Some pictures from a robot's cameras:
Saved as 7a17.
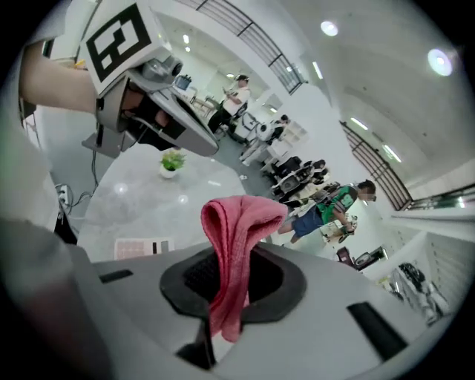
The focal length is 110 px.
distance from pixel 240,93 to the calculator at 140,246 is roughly 2.56 m
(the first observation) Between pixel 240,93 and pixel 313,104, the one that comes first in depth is pixel 240,93.
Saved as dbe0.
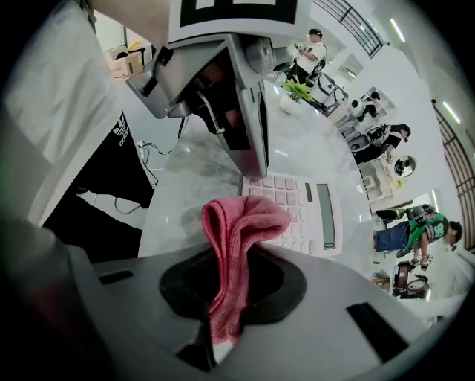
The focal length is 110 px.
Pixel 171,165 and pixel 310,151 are 0.30 m apart.
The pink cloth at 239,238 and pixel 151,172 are 1.02 m apart.
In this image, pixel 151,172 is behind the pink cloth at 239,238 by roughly 0.72 m.
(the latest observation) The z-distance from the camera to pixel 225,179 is 0.15 m.
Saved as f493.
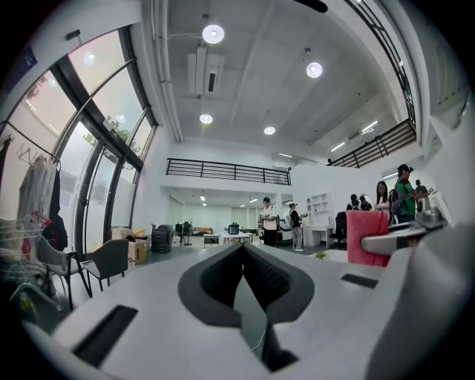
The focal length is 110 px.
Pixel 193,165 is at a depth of 4.37 m.
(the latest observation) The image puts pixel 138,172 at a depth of 2.77 m.
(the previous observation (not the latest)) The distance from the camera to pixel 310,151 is 0.24 m.
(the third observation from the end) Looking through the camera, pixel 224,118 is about 2.26 m away.
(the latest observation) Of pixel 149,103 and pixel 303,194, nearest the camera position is pixel 149,103.
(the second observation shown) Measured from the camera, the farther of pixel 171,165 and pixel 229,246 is pixel 171,165.
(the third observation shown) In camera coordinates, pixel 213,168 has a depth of 4.59 m.
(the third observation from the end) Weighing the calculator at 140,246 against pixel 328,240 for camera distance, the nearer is the calculator at 140,246.
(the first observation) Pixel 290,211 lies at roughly 3.11 m from the camera.
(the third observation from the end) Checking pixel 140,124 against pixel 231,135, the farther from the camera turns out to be pixel 231,135.
